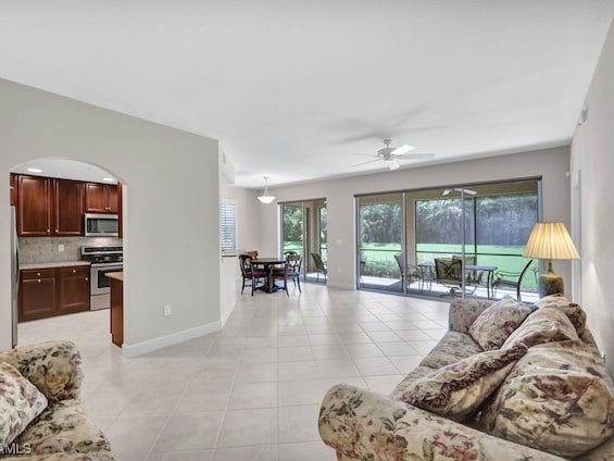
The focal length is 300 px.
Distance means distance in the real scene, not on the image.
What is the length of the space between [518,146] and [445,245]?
2.22 meters

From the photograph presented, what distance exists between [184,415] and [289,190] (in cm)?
652

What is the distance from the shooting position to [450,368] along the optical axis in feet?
4.32

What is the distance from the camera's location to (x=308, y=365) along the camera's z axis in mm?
3054

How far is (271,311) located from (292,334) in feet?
4.00

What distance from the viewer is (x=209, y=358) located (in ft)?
10.6

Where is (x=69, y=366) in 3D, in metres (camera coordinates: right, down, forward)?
(-1.33, 0.76, 1.65)

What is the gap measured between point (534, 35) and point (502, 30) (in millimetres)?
241

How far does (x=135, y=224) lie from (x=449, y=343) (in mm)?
3332

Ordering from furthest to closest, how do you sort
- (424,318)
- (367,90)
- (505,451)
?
(424,318), (367,90), (505,451)

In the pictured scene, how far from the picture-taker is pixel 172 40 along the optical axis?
1986 mm

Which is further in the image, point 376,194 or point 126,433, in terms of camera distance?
point 376,194

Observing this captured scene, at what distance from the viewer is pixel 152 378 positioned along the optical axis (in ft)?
9.15

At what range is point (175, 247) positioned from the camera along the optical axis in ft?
12.0

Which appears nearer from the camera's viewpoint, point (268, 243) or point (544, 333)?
point (544, 333)

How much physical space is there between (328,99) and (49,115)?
2.58 m

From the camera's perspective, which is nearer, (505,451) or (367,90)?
(505,451)

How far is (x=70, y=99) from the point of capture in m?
2.81

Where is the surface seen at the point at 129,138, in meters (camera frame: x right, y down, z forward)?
(-1.96, -1.01, 3.26)

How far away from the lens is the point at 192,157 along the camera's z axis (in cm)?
386

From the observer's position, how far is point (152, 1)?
1.65 metres

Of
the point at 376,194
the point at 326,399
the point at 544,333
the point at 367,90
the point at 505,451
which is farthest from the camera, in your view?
the point at 376,194

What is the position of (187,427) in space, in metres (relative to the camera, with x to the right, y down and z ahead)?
(-0.85, 1.39, 2.10)
